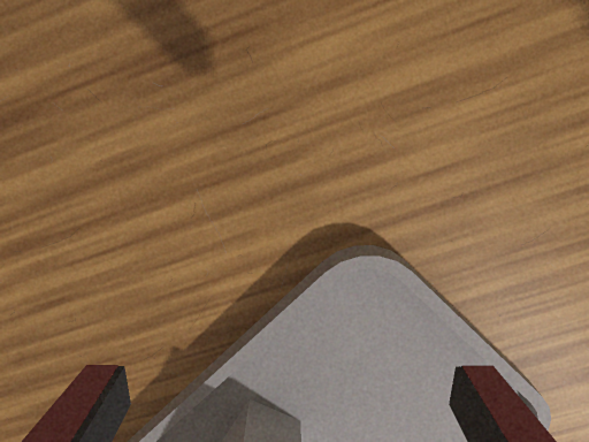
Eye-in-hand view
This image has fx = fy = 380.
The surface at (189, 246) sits 16 cm from the camera.
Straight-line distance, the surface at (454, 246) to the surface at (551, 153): 5 cm.
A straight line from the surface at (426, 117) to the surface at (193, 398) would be 15 cm long.
